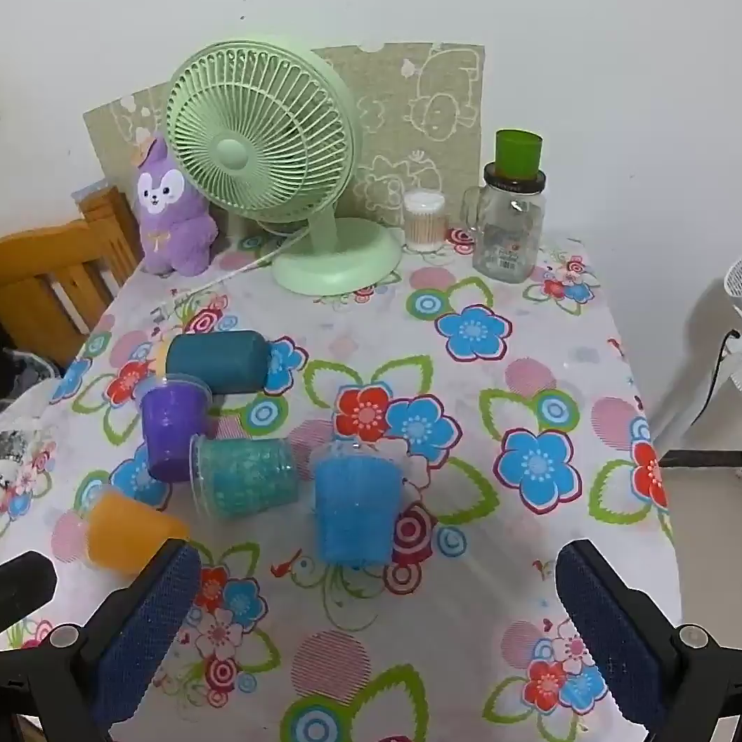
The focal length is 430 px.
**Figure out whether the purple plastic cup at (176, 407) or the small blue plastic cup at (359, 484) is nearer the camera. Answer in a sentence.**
Of the small blue plastic cup at (359, 484) and the purple plastic cup at (176, 407), the lower depth value goes to the small blue plastic cup.

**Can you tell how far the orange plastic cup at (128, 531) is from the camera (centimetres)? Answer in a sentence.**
The camera is separated from the orange plastic cup at (128, 531) by 28.7 cm.

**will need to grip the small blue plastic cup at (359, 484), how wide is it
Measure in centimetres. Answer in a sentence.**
The breadth of the small blue plastic cup at (359, 484) is about 6.0 cm.

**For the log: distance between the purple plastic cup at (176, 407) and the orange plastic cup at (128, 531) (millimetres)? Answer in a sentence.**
The actual distance between the purple plastic cup at (176, 407) and the orange plastic cup at (128, 531) is close to 116 mm.

